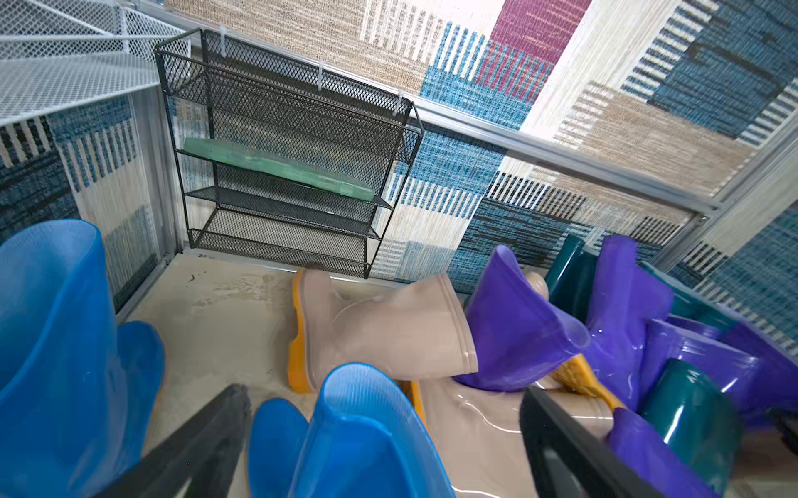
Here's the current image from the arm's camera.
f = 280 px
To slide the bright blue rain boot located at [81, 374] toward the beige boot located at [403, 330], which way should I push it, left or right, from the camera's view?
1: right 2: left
1
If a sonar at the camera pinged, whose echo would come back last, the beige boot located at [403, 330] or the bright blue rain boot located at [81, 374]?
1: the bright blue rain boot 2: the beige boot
2
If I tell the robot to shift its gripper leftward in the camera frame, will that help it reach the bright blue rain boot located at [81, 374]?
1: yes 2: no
1
